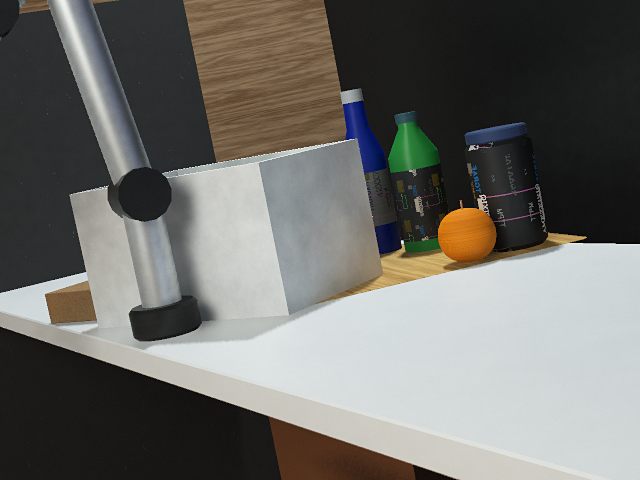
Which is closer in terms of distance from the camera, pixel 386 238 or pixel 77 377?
pixel 386 238

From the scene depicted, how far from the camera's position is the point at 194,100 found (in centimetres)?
226.3

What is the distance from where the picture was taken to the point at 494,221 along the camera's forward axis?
4.583 feet

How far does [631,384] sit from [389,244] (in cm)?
86.6

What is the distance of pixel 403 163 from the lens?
60.47 inches

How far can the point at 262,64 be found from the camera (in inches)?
167.87

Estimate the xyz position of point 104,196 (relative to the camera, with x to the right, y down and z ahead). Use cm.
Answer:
(-25.9, -5.2, 138.2)

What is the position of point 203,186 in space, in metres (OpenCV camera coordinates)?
(-0.131, -0.060, 1.291)

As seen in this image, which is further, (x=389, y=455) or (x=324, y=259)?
(x=324, y=259)

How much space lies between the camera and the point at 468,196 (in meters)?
2.121

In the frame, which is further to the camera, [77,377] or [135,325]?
[77,377]

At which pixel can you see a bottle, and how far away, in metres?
[417, 185], 1.535 metres

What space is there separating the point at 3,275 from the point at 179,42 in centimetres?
56.3

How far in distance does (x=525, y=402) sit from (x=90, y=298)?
869mm

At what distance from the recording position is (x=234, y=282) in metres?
1.294

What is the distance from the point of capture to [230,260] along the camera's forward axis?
4.233 ft

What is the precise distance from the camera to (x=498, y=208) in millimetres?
1391

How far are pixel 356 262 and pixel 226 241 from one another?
173 mm
